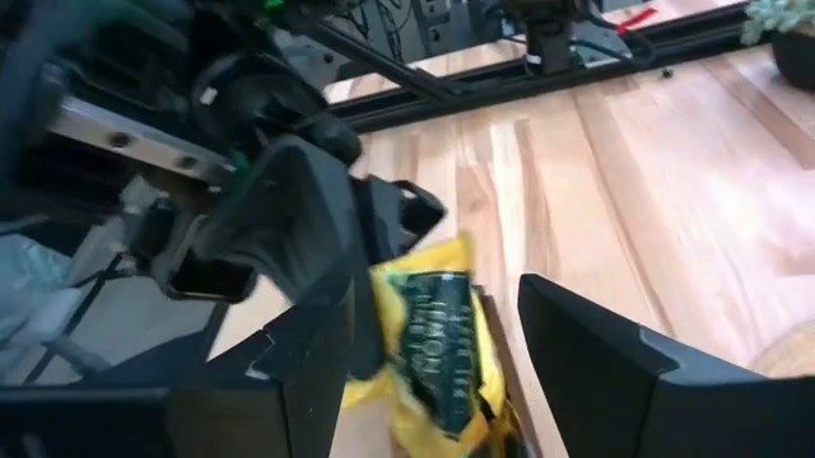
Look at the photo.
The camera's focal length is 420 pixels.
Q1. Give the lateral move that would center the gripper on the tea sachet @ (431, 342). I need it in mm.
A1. 3 to the left

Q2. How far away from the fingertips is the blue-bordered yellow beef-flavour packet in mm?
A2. Blue-bordered yellow beef-flavour packet not found

